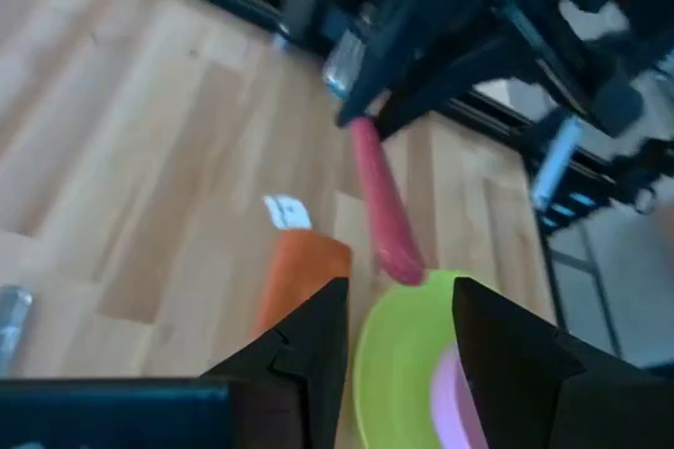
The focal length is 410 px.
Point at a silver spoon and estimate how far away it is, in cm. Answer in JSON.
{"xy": [10, 299], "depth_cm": 26.3}
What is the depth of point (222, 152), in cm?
39.7
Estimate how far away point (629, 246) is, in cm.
271.5
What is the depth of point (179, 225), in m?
0.343
